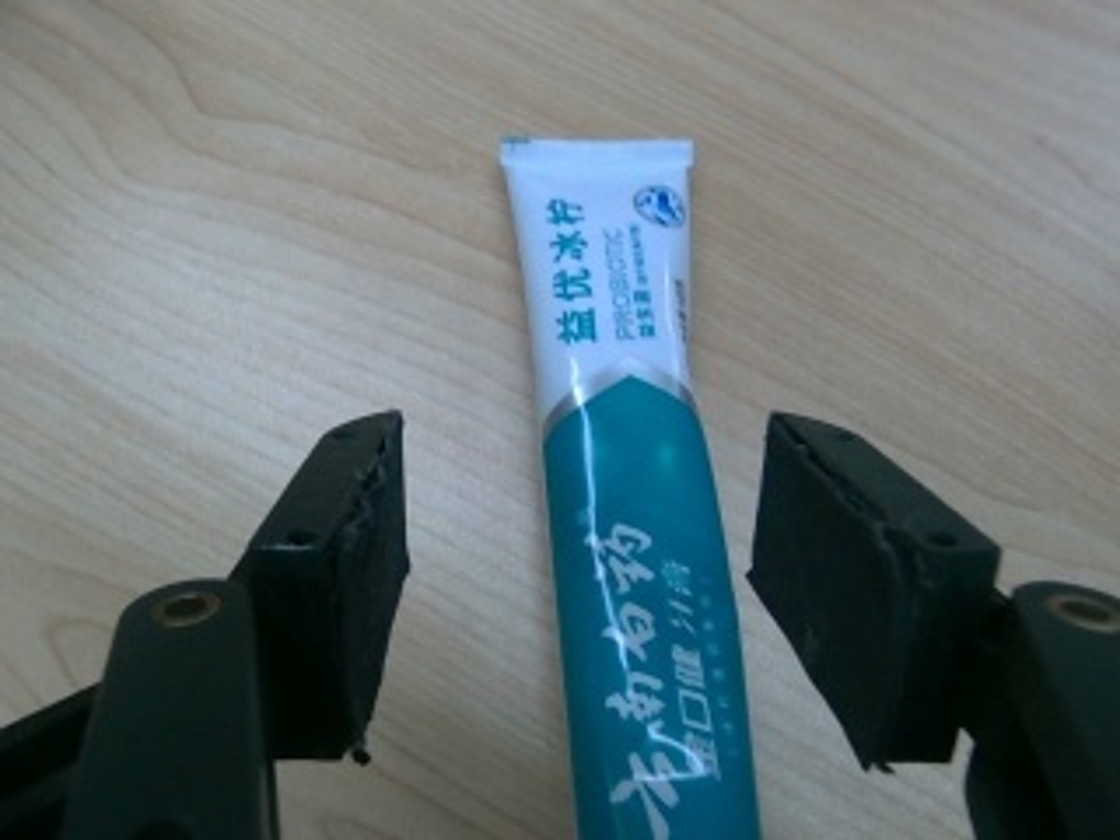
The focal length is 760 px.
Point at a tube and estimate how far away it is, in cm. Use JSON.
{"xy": [610, 351], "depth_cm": 15.5}
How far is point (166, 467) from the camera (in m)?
0.164
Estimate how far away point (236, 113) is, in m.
0.194
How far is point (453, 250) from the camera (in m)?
0.183
